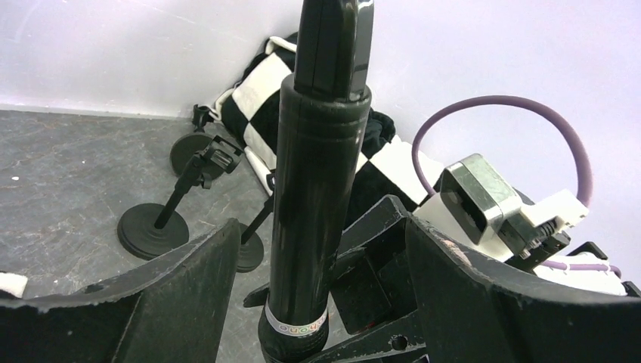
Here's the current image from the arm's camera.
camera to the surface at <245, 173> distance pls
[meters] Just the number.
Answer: 0.828
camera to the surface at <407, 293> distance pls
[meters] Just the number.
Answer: 0.218
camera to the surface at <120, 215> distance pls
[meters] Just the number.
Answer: 0.537
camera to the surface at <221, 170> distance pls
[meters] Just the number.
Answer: 0.476
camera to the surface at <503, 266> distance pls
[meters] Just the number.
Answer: 0.088
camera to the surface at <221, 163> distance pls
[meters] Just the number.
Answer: 0.455
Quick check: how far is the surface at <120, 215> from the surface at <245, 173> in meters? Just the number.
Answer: 0.331
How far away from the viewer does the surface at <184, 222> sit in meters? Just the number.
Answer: 0.592
